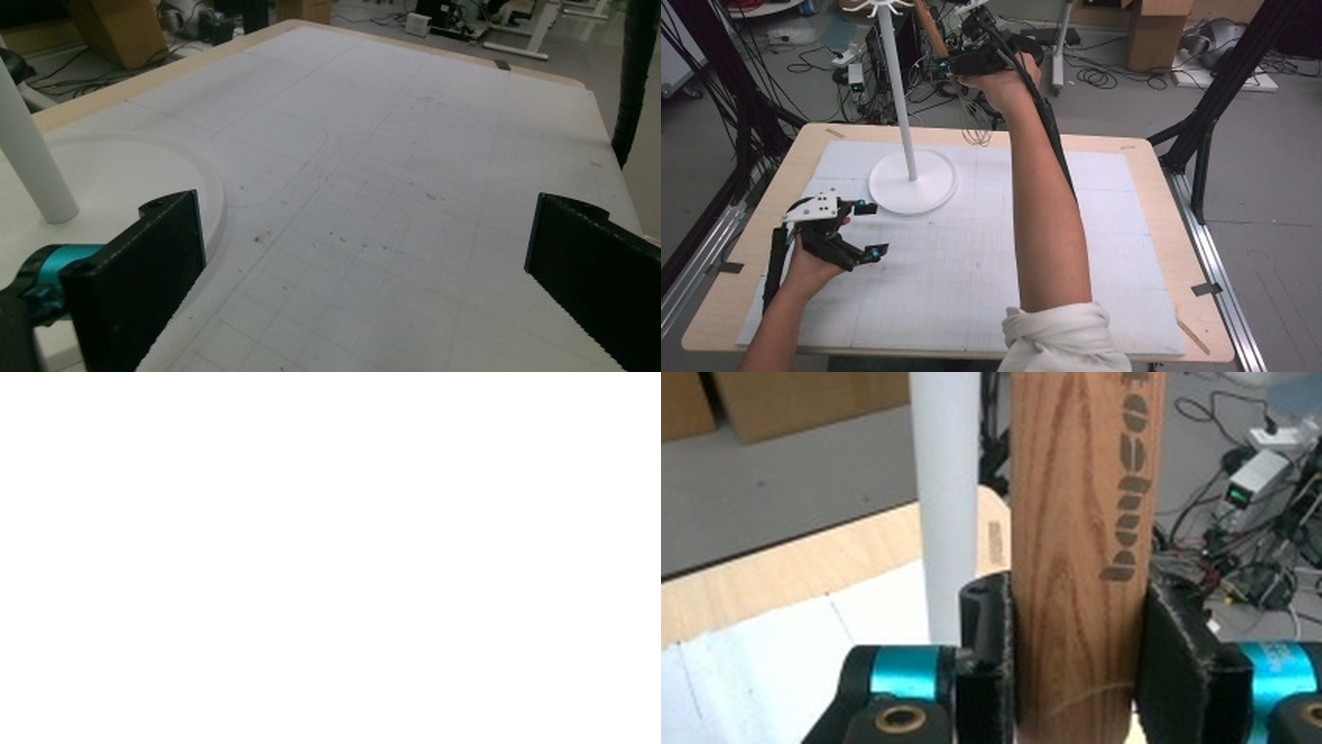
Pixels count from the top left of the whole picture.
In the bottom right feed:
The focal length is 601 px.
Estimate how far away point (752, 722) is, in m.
0.449
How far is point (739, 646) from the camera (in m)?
0.495
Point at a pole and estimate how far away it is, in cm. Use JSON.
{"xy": [940, 447], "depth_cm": 17.1}
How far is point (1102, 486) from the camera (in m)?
0.085
